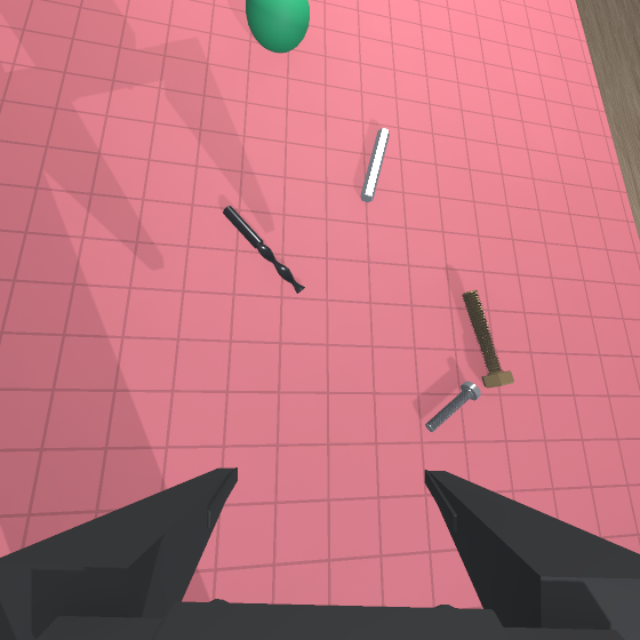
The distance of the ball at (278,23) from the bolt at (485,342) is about 23.9 cm.
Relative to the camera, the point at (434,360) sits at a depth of 21.7 cm.
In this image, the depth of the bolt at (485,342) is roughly 21.5 cm.
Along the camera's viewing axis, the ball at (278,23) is 22.4 cm out.
